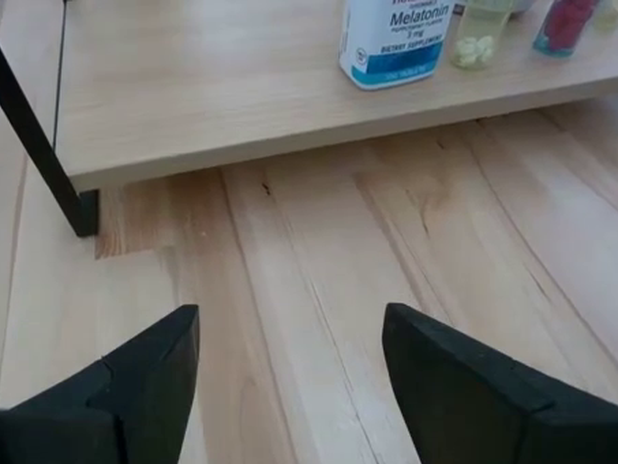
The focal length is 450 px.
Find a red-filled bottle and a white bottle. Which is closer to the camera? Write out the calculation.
Red-filled bottle: pixel (554, 34), depth ~ 25.7 cm
White bottle: pixel (393, 27), depth ~ 21.8 cm
Comparison: 21.8 < 25.7
Closer: white bottle
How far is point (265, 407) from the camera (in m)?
0.191
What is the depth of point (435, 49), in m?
0.235
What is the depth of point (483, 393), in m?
0.067
